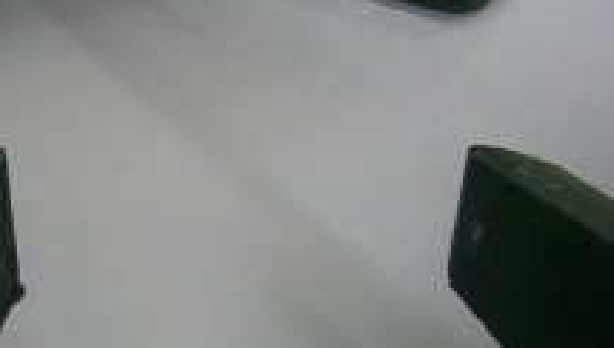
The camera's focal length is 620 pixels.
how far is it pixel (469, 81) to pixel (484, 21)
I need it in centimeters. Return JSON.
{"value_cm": 2.7}
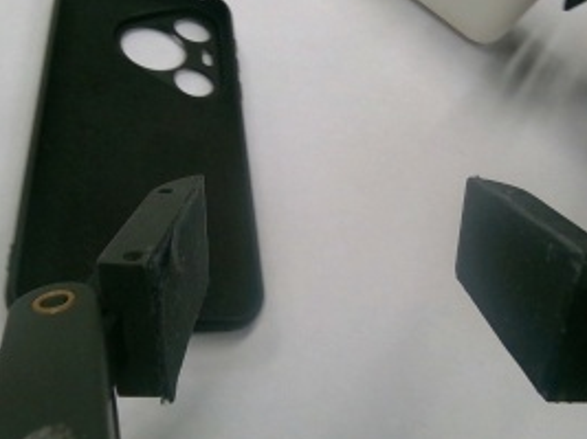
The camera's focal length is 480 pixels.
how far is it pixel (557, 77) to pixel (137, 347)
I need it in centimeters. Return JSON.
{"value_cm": 37.5}
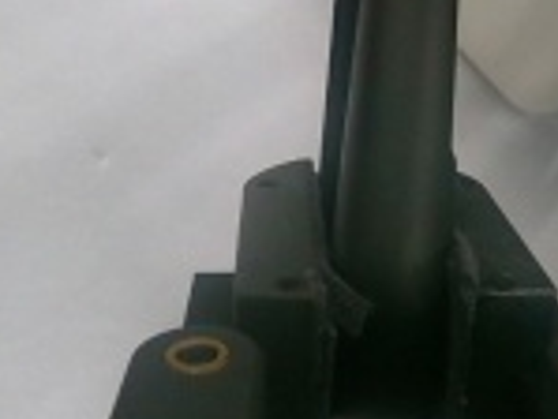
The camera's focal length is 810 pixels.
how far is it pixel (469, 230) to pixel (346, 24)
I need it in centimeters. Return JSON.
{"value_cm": 3.6}
